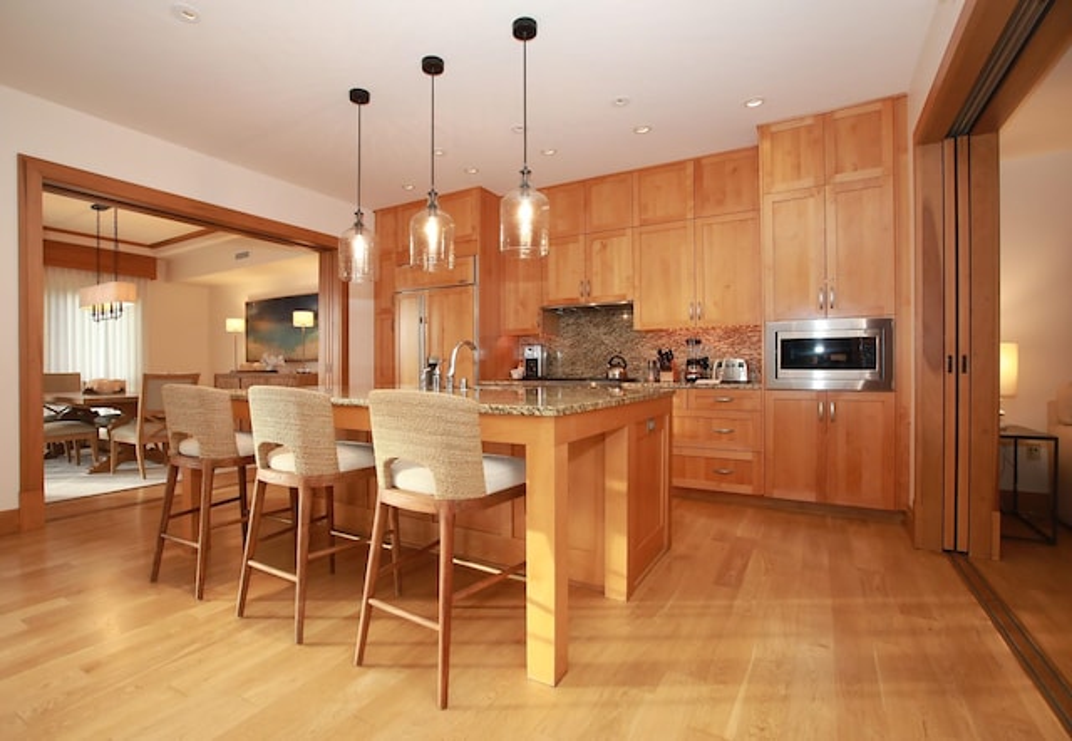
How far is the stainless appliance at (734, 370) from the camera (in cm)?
405.1
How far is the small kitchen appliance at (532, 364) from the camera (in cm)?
494.9
